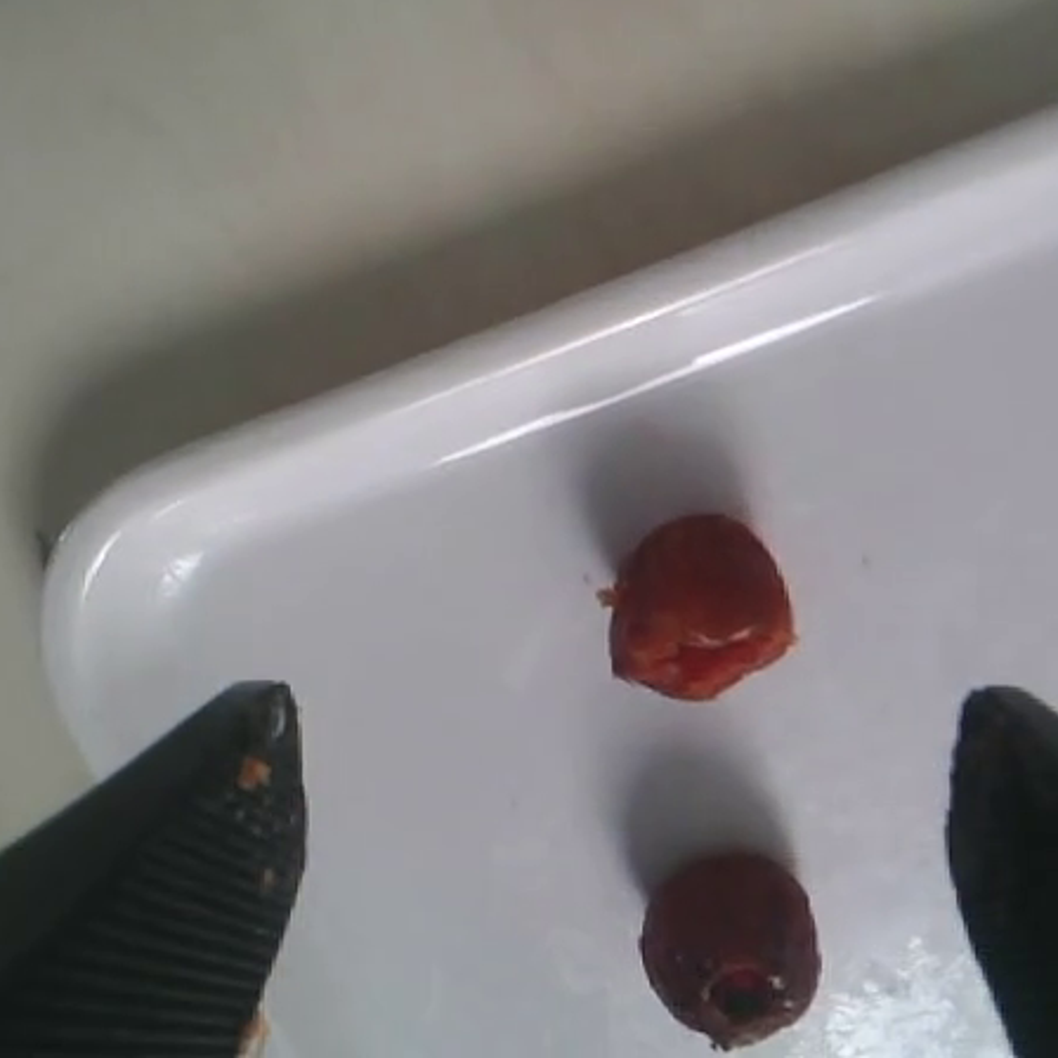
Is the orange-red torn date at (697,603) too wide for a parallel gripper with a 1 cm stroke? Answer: Yes
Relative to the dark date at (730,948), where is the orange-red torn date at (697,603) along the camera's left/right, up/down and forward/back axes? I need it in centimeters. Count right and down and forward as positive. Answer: (-0.6, -5.5, -1.7)
